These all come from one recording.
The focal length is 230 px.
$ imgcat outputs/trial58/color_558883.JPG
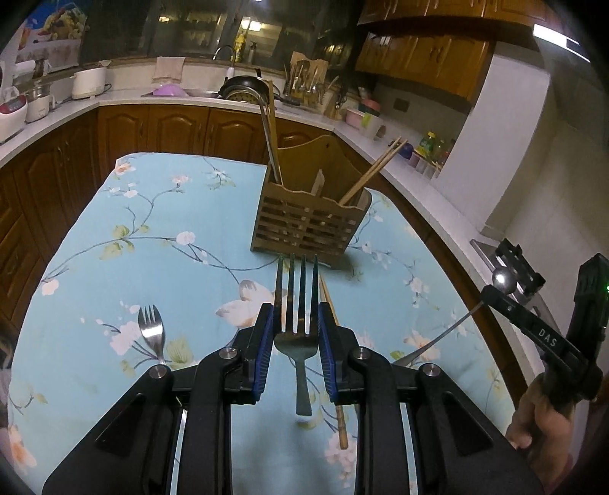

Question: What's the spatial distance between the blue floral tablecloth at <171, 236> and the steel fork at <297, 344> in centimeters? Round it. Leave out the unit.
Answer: 29

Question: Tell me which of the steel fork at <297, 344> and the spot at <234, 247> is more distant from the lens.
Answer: spot at <234, 247>

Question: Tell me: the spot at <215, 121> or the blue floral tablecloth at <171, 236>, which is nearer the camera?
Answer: blue floral tablecloth at <171, 236>

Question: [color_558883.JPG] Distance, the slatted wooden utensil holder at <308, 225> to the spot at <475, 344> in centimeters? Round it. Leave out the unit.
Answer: 40

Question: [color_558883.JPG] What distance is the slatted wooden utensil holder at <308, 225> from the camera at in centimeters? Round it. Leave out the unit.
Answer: 32

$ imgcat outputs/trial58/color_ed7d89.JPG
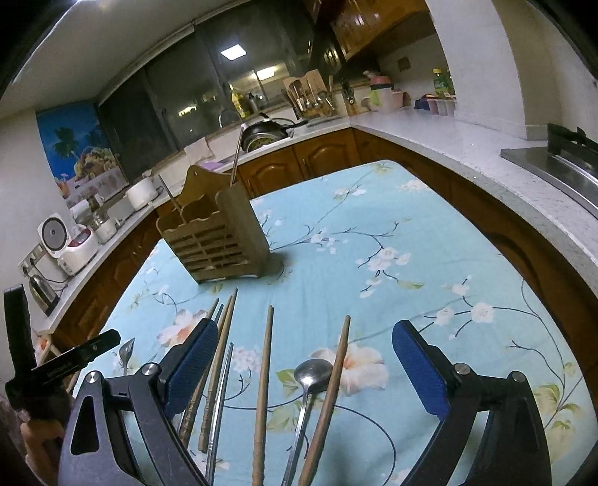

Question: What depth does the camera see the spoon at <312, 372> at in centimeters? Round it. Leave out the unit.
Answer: 19

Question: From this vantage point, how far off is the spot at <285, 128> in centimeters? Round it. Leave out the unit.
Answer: 128

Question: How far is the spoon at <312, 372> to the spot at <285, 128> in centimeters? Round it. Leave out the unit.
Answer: 142

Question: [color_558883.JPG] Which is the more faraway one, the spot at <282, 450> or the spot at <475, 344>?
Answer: spot at <475, 344>

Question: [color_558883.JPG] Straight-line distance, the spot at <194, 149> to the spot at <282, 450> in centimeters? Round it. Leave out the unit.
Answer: 136

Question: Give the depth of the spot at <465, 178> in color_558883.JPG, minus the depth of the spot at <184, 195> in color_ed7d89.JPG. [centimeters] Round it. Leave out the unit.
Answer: 41

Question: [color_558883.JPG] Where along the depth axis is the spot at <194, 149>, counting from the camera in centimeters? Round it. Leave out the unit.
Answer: 116

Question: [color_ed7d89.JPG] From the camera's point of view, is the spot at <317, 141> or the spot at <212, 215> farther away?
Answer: spot at <317, 141>

